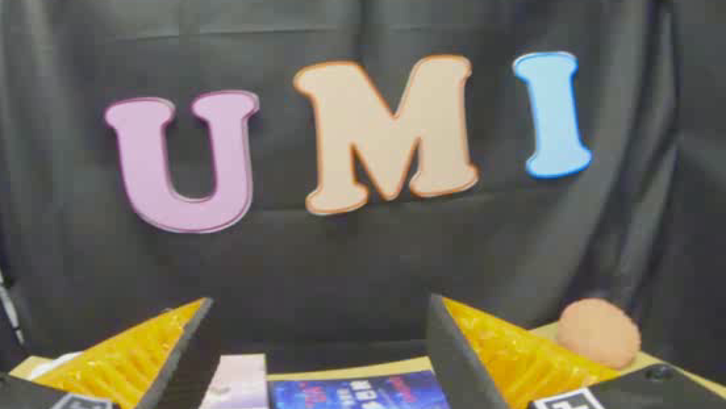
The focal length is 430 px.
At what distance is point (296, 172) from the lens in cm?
85.7

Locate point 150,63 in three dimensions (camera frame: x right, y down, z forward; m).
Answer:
(-0.440, -0.320, 0.767)

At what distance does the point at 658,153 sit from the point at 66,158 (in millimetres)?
1429

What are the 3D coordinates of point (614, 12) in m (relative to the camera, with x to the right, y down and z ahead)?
(0.699, -0.556, 0.913)

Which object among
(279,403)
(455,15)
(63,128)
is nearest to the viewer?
(279,403)

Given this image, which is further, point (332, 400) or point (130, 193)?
point (130, 193)

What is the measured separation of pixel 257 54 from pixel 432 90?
0.38 m

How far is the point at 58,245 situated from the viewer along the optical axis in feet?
2.56

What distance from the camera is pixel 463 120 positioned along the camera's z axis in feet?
2.94

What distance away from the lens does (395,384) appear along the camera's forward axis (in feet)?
2.18

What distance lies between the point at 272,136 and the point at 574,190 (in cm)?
71.1

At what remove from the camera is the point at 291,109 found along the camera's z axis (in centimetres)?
83.4

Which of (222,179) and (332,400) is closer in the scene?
(332,400)

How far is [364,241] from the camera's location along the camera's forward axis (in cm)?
90.4

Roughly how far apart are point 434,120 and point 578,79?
41.0cm

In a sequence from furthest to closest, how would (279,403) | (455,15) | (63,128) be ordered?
(455,15), (63,128), (279,403)

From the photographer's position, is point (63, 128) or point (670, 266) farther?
point (670, 266)

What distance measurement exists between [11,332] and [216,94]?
842mm

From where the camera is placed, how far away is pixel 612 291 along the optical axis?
990 millimetres

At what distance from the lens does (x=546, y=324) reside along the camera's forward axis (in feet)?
3.17

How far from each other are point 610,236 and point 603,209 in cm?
9.0

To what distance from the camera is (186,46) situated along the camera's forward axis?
77.4 centimetres

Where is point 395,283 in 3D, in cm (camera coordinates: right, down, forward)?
(7.1, 20.0, 93.0)
